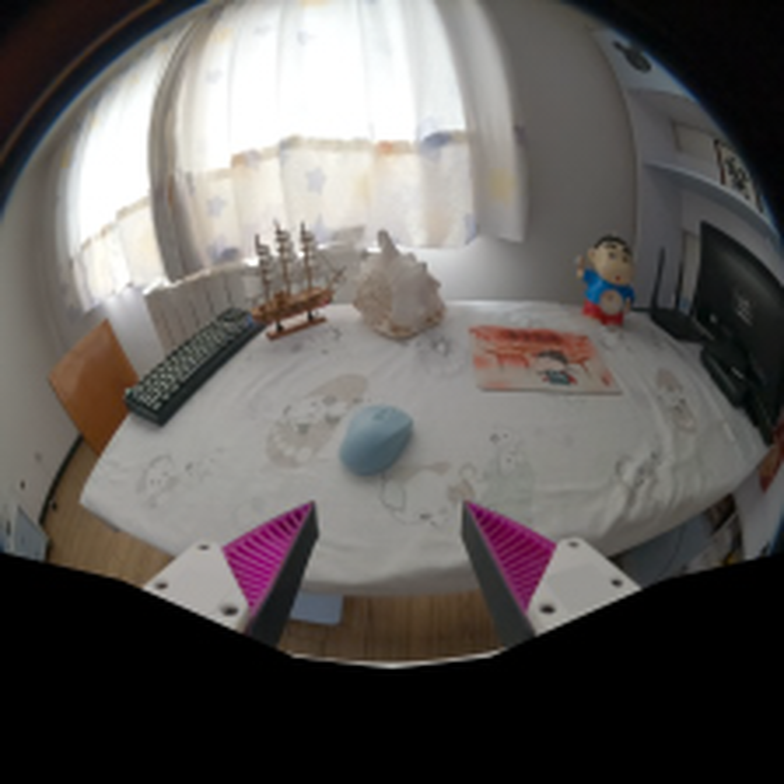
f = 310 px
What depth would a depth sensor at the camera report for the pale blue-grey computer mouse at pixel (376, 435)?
32.8cm.
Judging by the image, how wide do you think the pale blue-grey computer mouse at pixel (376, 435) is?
6.6cm.
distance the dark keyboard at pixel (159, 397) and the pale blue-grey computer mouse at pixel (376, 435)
36.5cm.
